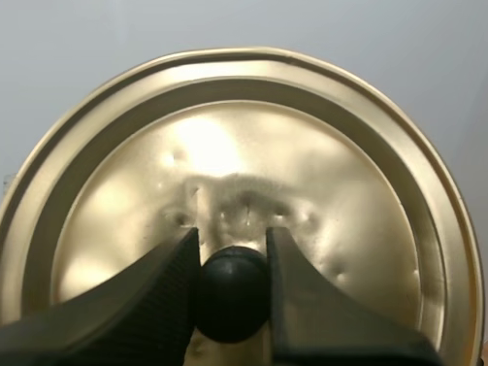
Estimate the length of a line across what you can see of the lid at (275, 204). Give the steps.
True size ≈ 16.1 cm
Endpoints: (16, 177), (470, 225)
Size in pixels = √((470 − 16)² + (225 − 177)²) = 457 px
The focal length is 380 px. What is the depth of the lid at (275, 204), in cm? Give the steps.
Depth = focal length × true size / size in pixels = 380 × 16.1 / 457 = 13.4 cm
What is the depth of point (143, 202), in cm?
14.5
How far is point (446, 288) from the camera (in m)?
0.13
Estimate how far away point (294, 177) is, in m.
0.14
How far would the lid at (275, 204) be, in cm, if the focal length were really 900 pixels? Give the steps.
Depth = focal length × true size / size in pixels = 900 × 16.1 / 457 = 31.7 cm
